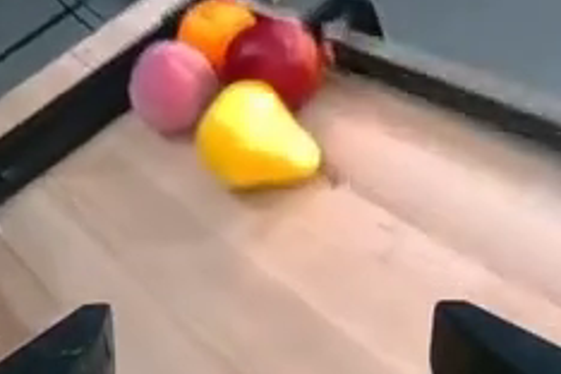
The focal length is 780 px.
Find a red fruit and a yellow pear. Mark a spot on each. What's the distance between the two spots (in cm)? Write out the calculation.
Red fruit: at (274, 51), depth ≈ 62.7 cm
Yellow pear: at (257, 149), depth ≈ 57.5 cm
Gap across the image ≈ 8.4 cm
Depth gap = 62.7 - 57.5 = 5.2 cm
Total distance = √(gap across the image² + depth gap²) = √(8.4² + 5.2²) = 9.9 cm
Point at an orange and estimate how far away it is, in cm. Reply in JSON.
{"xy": [221, 15], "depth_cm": 71.0}
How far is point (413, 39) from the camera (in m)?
2.202
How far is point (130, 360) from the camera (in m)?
0.530
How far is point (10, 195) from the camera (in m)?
0.729
